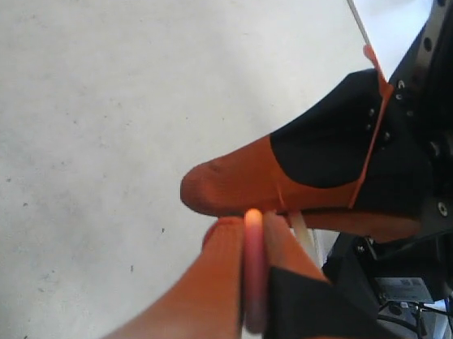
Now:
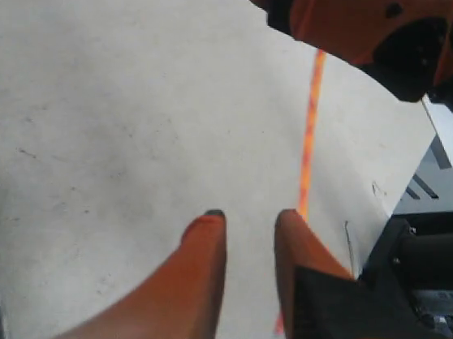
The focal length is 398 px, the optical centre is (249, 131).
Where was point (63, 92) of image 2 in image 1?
[5, 72]
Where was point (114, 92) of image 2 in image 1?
[63, 73]
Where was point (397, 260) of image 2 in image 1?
[361, 248]
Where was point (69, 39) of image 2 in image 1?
[12, 16]
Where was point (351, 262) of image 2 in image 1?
[316, 250]
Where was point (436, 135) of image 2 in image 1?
hidden
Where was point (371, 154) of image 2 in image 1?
hidden
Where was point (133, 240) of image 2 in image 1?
[82, 229]
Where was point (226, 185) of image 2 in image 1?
[186, 173]
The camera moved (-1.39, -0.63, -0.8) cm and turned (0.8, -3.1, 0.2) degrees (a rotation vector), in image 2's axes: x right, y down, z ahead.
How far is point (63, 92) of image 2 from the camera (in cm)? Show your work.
Same point in image 1: (5, 72)
Lens distortion: small
Corrected for the turn = (5, 72) rotated by (-0.8, 3.1, -0.2) degrees = (34, 80)
Parallax in x = 34 - 63 = -29 px
Pixels from centre = 34 - 249 = -215 px
Depth = (focal length × move right - pixels from centre × move ahead) / parallax = (398 × (-1.39) - (-215) × (-0.8)) / (-29) = (-553.22 - 172) / (-29) = -725.22 / (-29) = 25.0 cm
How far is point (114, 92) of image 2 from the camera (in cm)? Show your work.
Same point in image 1: (63, 73)
Lens distortion: small
Corrected for the turn = (63, 73) rotated by (-0.8, 3.1, -0.2) degrees = (89, 81)
Parallax in x = 89 - 114 = -25 px
Pixels from centre = 89 - 249 = -160 px
Depth = (focal length × move right - pixels from centre × move ahead) / parallax = (398 × (-1.39) - (-160) × (-0.8)) / (-25) = (-553.22 - 128) / (-25) = -681.22 / (-25) = 27.2 cm
